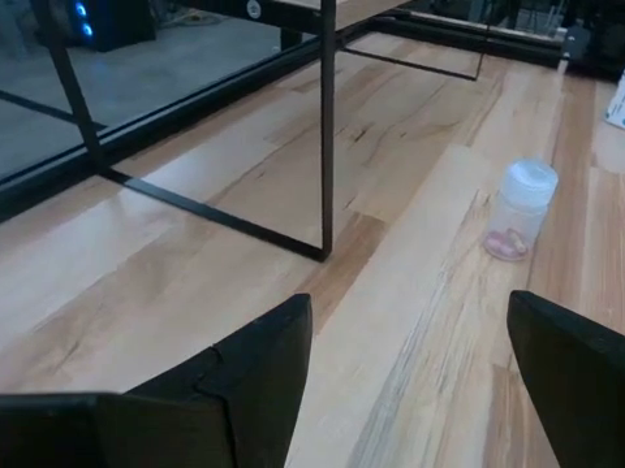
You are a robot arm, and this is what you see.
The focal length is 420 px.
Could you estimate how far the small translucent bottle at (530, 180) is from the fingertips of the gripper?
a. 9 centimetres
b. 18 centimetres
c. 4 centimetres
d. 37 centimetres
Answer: b
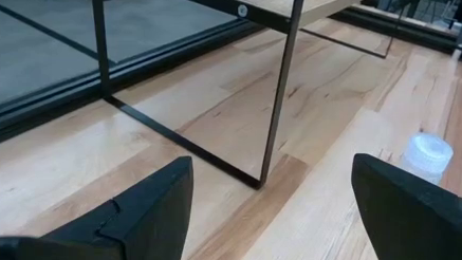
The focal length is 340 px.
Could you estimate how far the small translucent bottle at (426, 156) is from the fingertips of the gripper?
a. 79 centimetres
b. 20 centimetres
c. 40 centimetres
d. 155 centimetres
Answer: b
